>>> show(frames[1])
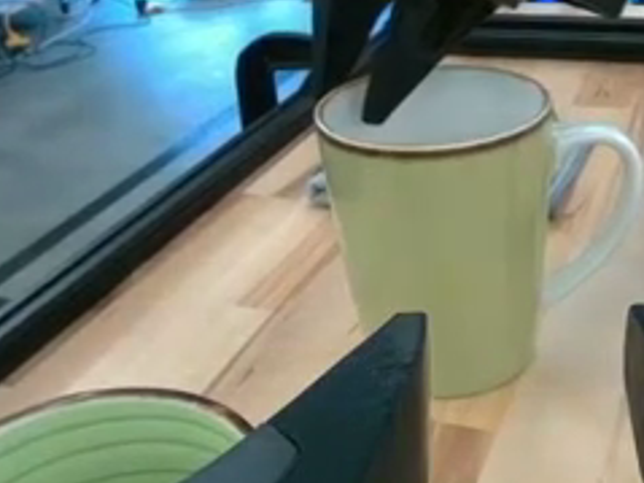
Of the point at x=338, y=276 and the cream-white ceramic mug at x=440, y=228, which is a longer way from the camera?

The point at x=338, y=276

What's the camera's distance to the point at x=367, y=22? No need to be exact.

Approx. 377 mm

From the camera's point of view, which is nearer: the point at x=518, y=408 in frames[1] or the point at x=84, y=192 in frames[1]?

The point at x=518, y=408 in frames[1]

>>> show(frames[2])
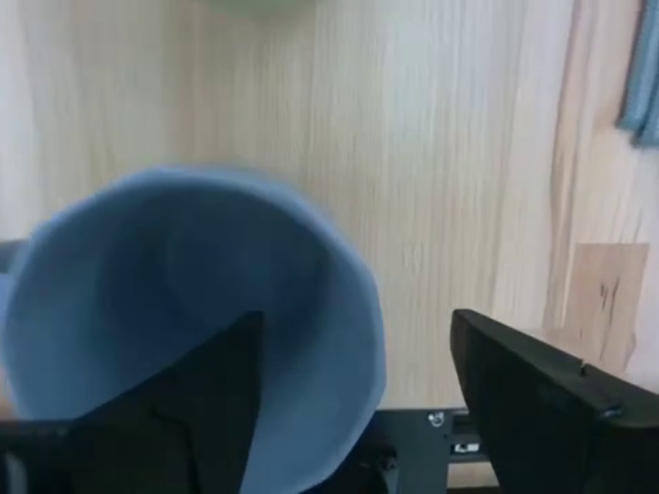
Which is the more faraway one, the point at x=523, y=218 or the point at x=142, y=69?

The point at x=523, y=218

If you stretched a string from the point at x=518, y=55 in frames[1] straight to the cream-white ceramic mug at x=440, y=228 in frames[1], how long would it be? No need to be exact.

Approx. 494 mm

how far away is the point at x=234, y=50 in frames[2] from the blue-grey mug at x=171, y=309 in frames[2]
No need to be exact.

Approx. 110 mm

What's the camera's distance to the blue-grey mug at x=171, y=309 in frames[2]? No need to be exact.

Approx. 187 mm

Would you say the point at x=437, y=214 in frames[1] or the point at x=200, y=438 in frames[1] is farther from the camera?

The point at x=437, y=214 in frames[1]

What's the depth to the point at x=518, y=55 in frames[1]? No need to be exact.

Approx. 768 mm

